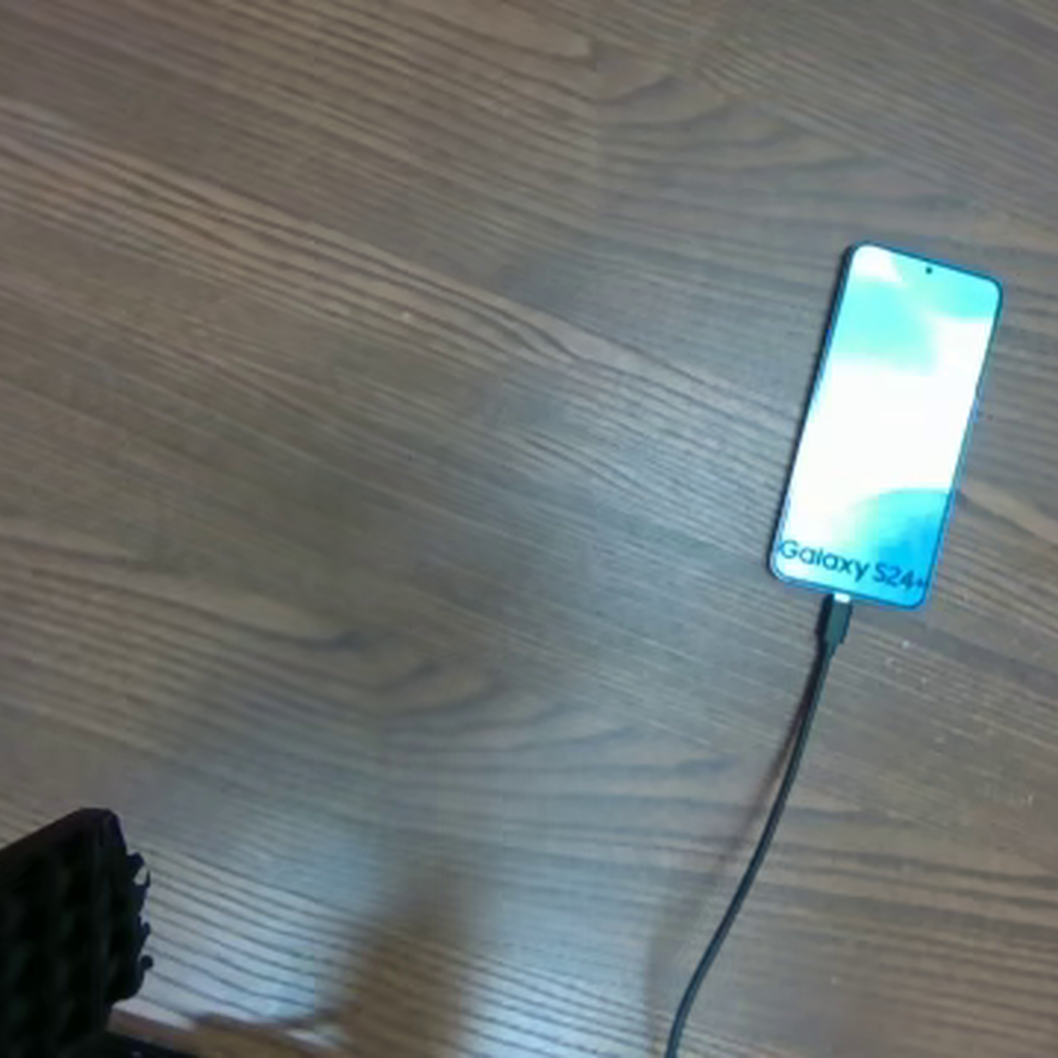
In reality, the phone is 2.9 in wide.
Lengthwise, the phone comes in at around 6.1 in.
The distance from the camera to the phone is 17.0 in.
